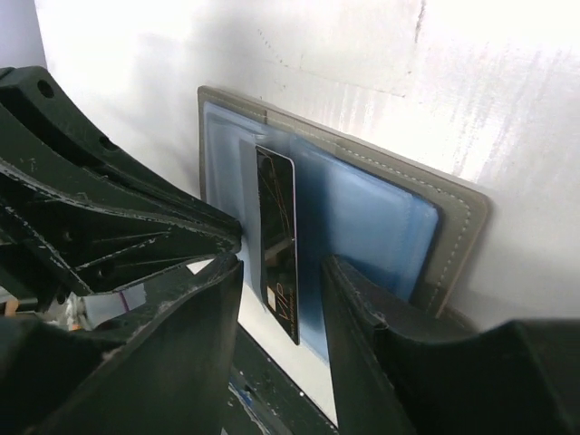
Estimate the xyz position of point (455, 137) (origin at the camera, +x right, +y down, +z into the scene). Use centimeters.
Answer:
(5.0, -2.3, 10.5)

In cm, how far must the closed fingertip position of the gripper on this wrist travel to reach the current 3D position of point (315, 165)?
4.1

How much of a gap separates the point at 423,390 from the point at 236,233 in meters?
0.150

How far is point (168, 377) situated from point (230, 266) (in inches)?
2.43

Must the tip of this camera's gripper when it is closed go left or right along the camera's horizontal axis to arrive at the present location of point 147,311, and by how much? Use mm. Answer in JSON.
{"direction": "left", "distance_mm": 29}

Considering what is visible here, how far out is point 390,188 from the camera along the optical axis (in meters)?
0.121

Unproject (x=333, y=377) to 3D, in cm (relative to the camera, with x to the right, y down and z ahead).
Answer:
(1.4, 5.1, 11.1)

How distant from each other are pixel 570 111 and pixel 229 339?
0.110 m

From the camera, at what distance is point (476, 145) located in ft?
0.333

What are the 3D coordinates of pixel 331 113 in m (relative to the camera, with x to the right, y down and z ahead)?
(0.017, -0.039, 0.139)

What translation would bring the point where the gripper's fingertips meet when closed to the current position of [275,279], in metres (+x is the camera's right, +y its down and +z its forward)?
(-0.004, 0.012, 0.020)

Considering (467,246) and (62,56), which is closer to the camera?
(467,246)

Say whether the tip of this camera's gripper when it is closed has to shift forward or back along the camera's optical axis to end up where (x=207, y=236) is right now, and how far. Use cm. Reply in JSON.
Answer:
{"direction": "forward", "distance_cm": 3.4}

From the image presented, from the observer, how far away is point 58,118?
15.2 centimetres

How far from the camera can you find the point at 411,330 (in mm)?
68

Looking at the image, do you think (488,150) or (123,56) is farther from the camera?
(123,56)

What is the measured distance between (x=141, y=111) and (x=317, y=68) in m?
0.195

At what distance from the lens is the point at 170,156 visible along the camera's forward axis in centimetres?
26.2

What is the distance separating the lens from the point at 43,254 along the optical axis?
0.527 ft

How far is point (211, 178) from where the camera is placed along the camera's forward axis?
0.210 meters

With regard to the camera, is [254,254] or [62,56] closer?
[254,254]

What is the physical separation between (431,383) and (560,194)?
0.072 metres

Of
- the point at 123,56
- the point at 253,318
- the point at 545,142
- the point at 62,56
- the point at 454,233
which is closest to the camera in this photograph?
the point at 545,142

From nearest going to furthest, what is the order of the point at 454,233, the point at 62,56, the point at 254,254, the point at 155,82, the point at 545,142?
the point at 545,142, the point at 454,233, the point at 254,254, the point at 155,82, the point at 62,56

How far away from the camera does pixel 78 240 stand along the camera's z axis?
16.9 centimetres

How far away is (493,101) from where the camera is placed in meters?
0.096

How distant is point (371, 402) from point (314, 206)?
92 millimetres
